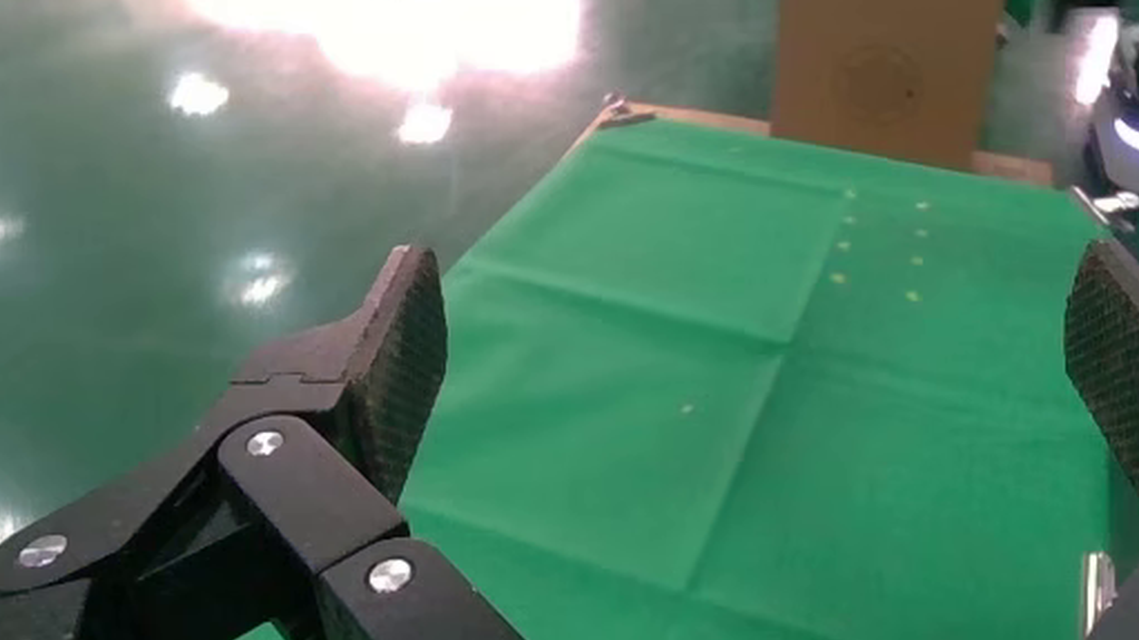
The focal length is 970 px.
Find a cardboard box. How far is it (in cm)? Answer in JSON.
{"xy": [888, 47], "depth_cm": 184.7}
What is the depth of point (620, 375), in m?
0.81
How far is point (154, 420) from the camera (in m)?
1.85
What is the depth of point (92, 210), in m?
2.38
